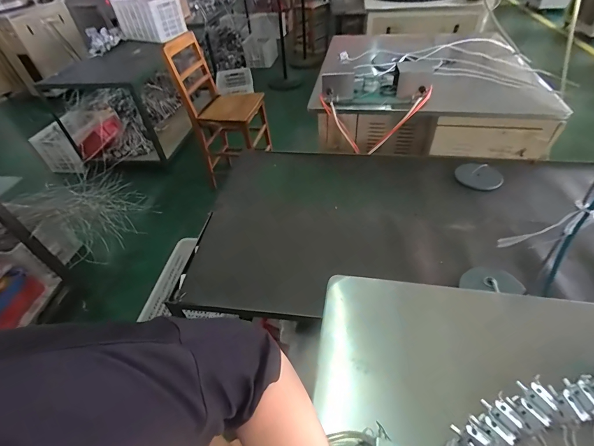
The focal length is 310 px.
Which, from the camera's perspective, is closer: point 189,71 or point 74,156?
point 189,71

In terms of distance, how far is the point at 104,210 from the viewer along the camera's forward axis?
1.567 meters

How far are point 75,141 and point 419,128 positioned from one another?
229.6 centimetres

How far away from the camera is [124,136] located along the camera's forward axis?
2.162m

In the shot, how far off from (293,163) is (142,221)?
4.056ft

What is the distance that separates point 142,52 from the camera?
2.232 meters

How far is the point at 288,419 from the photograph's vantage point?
30.7 centimetres

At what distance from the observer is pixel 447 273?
84.7cm

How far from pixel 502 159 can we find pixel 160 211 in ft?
6.132

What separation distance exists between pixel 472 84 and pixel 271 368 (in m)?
1.689

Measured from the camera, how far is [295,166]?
1242 mm

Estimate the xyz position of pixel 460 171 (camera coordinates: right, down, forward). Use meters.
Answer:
(0.587, -0.185, 1.104)

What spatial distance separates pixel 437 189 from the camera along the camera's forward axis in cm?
102.5

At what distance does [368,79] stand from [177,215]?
1.479m

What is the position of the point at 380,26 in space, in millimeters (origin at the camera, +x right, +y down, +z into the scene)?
(598, -1409, 2212)

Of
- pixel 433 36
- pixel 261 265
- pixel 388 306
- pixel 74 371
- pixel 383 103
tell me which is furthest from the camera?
pixel 433 36

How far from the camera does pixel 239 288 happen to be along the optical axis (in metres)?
0.865

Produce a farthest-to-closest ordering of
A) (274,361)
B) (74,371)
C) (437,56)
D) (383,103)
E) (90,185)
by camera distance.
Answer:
(90,185)
(437,56)
(383,103)
(274,361)
(74,371)

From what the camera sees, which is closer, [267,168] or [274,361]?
[274,361]

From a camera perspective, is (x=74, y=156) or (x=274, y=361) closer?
(x=274, y=361)

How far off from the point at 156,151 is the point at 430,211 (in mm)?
2064

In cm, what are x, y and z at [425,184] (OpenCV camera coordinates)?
(43.1, -12.9, 103.1)

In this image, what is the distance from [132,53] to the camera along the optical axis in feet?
7.277
